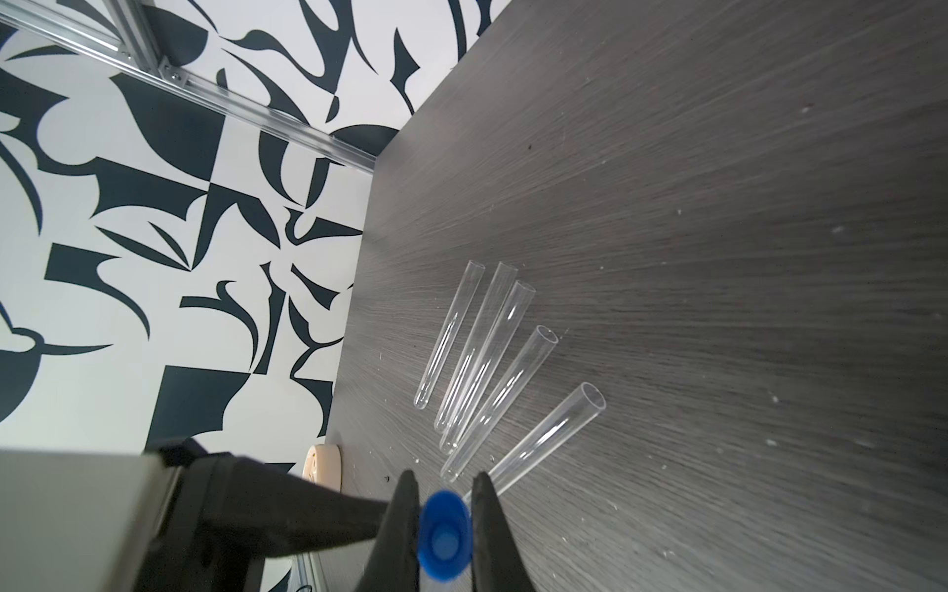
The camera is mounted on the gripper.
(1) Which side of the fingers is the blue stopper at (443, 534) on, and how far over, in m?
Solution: Left by 0.004 meters.
